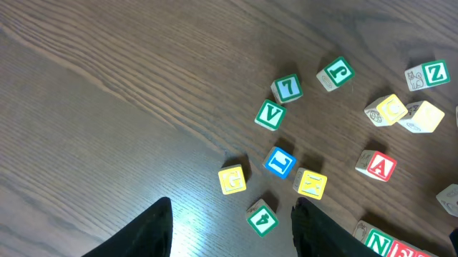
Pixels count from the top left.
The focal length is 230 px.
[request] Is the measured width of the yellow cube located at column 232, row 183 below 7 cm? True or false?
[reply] true
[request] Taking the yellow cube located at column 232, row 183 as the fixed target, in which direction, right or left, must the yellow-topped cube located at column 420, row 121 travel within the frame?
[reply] left
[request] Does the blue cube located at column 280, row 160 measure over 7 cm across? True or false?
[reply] false
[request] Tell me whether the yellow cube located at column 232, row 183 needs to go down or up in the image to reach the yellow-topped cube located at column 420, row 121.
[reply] up
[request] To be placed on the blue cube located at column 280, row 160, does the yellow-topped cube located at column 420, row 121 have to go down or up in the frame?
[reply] down
